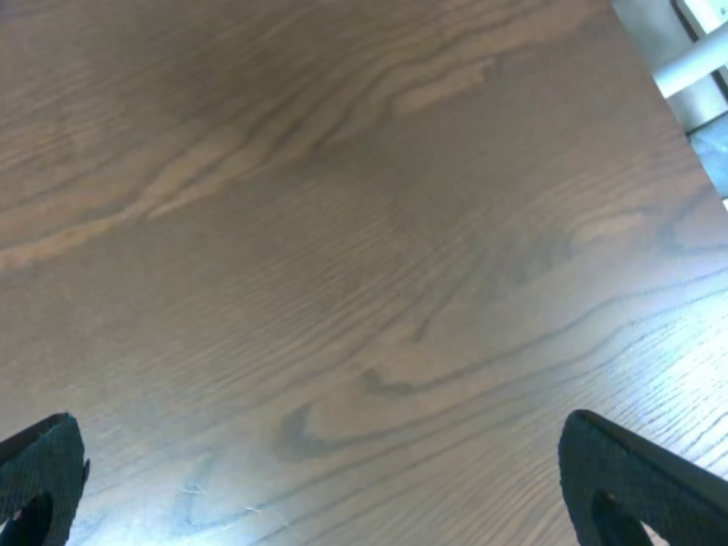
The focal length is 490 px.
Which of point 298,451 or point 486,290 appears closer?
point 298,451

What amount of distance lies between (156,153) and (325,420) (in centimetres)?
24.6

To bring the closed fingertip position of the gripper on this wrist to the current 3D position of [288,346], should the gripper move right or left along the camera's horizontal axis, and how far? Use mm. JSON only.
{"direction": "left", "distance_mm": 49}

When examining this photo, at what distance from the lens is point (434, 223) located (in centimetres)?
42.8

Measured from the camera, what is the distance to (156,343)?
351 mm

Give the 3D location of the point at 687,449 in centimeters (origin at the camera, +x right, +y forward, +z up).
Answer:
(28.5, 46.4, -15.6)

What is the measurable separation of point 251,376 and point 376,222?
161mm

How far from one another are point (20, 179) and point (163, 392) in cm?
19.1

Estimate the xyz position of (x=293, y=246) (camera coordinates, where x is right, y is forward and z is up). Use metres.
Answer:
(-0.057, 0.391, 0.021)

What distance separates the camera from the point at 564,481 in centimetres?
9.7

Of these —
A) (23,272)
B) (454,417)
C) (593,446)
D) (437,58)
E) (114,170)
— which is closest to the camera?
(593,446)

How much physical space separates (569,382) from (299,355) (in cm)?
23.5

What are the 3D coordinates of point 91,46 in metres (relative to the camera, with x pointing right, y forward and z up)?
(-0.217, 0.369, 0.181)

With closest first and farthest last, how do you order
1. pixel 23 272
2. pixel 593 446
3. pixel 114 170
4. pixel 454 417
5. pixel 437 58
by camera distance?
pixel 593 446
pixel 23 272
pixel 114 170
pixel 454 417
pixel 437 58

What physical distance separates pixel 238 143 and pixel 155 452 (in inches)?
9.64

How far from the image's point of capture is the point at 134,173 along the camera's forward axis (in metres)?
0.364

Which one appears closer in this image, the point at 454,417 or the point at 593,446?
the point at 593,446

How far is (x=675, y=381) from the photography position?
0.471 metres

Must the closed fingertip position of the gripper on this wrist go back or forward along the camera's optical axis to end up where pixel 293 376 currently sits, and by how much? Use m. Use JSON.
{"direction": "forward", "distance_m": 0.281}

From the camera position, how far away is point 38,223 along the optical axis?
339 millimetres

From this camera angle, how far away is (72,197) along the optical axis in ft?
1.144

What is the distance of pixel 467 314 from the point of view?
42.4cm

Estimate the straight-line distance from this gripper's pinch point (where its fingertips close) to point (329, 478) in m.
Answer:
0.303

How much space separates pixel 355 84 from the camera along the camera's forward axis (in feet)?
1.404

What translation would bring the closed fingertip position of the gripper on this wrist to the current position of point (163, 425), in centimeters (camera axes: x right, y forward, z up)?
(-13.6, 25.0, -7.6)

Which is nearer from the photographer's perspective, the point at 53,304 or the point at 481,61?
the point at 53,304

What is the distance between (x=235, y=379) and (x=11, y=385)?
15.6cm
